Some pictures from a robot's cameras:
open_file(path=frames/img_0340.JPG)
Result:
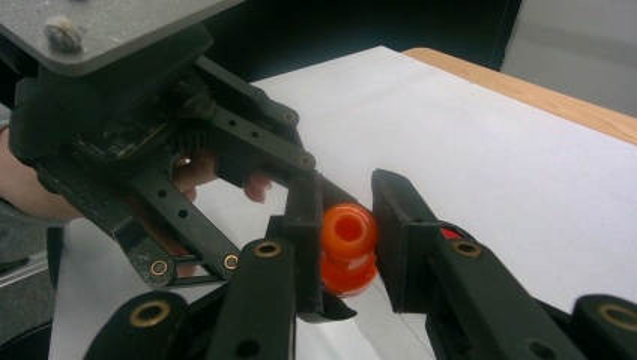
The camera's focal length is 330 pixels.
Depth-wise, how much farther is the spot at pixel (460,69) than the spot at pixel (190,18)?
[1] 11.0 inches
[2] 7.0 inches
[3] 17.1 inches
3
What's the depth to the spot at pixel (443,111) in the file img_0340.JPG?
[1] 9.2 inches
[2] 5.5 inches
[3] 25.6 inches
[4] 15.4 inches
4
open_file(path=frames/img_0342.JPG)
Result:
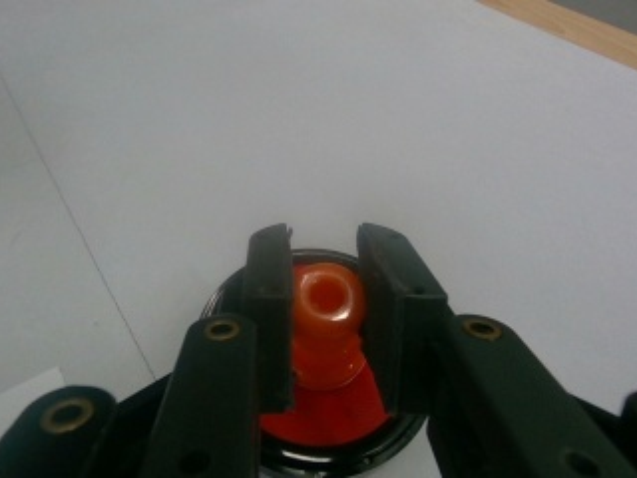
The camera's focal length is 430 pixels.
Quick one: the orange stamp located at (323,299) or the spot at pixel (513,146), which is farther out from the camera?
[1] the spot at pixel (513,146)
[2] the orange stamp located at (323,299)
1
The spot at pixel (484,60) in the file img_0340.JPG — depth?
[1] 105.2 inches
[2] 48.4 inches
2
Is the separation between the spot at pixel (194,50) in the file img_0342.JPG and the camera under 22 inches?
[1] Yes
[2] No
1
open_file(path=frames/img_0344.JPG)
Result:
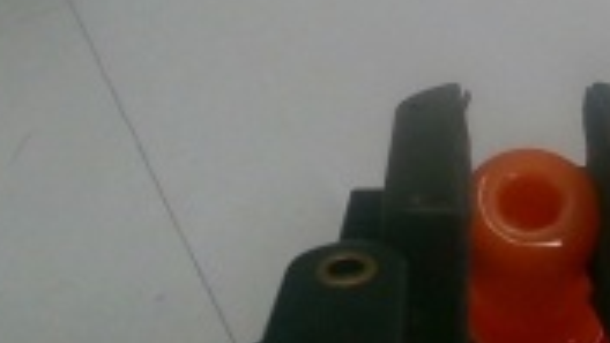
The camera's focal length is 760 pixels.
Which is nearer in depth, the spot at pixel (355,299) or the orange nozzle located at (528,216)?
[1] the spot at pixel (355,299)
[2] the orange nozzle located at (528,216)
1
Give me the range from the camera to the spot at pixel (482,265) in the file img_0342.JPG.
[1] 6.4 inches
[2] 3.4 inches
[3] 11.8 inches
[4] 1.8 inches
1
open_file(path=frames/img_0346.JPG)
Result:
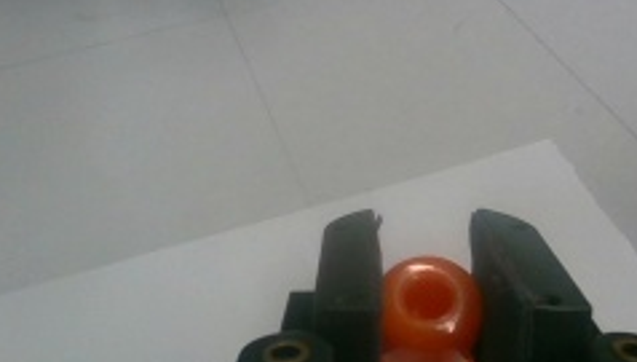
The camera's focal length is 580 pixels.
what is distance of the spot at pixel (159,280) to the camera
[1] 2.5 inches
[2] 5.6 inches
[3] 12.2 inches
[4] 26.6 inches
2
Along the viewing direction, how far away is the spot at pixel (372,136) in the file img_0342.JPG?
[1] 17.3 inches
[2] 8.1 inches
2
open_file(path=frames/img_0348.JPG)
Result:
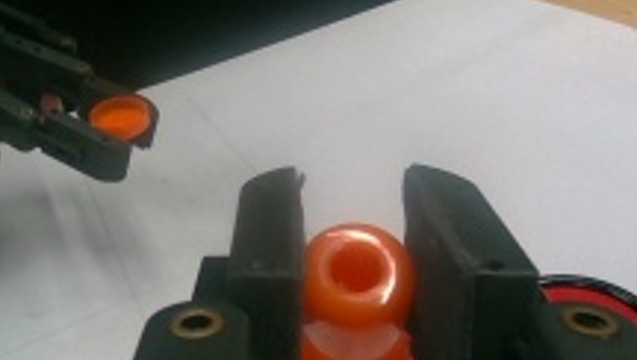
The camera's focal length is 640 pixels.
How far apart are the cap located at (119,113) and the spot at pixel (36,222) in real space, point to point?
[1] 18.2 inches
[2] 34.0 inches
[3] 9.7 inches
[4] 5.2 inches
4
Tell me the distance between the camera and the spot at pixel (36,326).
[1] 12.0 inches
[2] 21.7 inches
1
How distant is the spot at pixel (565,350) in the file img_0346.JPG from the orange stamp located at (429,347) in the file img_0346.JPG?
0.8 inches
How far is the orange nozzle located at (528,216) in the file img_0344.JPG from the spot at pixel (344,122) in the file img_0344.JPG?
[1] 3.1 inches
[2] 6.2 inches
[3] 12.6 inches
1
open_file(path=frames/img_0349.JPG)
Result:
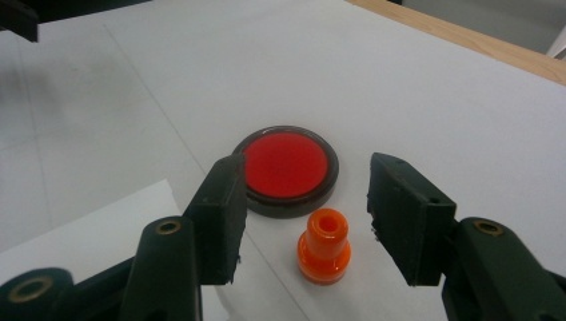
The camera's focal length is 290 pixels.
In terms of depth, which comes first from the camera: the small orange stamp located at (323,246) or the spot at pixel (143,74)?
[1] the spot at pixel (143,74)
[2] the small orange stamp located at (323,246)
2
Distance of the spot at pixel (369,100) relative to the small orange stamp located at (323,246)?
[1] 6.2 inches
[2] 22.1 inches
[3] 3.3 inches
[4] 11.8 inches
1
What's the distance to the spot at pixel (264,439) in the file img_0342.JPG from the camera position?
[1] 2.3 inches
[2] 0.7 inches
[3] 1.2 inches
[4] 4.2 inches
4
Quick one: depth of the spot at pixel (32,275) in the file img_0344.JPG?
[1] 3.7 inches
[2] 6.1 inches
2
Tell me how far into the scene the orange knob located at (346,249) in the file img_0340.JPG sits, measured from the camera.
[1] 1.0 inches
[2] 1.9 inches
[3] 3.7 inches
3
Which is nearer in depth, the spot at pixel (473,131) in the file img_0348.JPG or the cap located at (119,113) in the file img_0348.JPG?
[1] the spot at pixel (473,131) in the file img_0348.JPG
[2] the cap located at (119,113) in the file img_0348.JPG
2
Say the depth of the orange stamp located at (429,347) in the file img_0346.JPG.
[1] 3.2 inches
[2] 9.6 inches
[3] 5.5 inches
1
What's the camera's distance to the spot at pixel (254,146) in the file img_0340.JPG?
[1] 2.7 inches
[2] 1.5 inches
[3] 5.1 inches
3
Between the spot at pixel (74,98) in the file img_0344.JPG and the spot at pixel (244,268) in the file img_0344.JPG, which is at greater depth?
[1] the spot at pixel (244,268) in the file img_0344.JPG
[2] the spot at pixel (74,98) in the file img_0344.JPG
2
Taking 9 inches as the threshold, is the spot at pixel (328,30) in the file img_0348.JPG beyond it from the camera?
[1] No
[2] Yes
2
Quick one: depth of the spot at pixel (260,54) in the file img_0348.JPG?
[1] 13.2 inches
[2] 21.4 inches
2
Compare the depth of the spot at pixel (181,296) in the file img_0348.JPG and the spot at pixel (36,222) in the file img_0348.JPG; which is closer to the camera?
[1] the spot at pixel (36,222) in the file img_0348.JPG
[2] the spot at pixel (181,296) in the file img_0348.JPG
2
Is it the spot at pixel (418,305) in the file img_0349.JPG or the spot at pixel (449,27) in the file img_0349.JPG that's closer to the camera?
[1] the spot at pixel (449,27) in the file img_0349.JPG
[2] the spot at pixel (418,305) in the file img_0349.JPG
2
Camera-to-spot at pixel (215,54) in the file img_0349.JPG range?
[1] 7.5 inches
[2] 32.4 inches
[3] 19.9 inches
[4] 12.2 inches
4
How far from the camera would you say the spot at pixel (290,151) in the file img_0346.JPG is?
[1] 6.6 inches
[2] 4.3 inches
1
